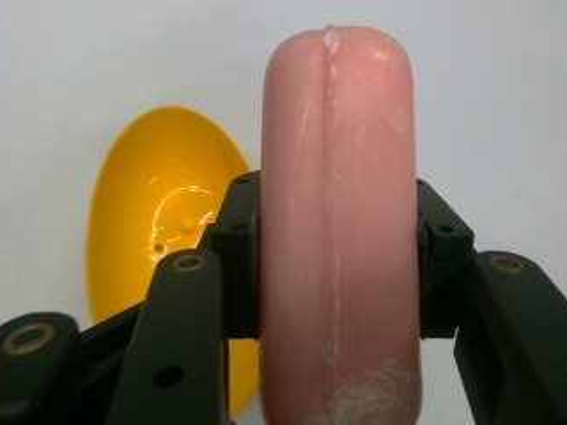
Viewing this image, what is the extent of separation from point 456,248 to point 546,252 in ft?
0.638

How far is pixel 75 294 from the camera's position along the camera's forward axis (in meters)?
0.197

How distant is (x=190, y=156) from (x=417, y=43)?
171 mm

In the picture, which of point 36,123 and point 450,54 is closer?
point 36,123

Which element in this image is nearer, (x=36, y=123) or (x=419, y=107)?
(x=36, y=123)

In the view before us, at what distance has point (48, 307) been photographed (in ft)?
0.637

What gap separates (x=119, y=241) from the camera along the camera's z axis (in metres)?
0.173

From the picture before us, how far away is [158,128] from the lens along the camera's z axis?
0.555ft

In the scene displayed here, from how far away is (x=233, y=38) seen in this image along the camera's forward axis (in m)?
0.239

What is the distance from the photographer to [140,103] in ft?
0.733

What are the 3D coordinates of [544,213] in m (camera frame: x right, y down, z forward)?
(0.161, 0.001, 0.228)

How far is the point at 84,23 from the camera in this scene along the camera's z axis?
0.760ft

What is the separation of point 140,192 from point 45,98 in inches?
3.81

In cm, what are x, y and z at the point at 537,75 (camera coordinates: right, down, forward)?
(17.2, -9.3, 25.0)

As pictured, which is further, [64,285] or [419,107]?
[419,107]

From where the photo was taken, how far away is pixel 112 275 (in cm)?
17.1

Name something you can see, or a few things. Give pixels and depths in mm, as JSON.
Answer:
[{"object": "yellow oval bowl", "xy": [151, 220], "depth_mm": 183}]

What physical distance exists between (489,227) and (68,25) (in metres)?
0.276
